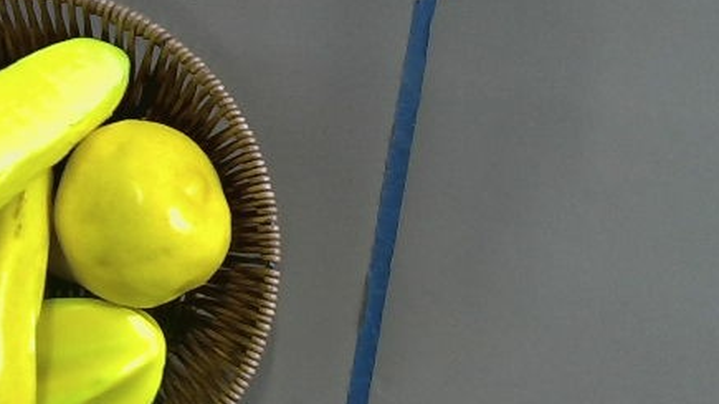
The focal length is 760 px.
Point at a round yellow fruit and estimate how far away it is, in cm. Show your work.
Pixel: (142, 222)
Opposite edges: (110, 125), (168, 299)
Apparent span = √((168 - 110)² + (299 - 125)²) = 183 px
Actual span ≈ 7.1 cm
Depth = focal length · actual span / apparent span = 760 · 7.1 / 183 = 29.5 cm
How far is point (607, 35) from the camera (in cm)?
36.7
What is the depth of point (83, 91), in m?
0.272
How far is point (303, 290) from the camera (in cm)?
37.2
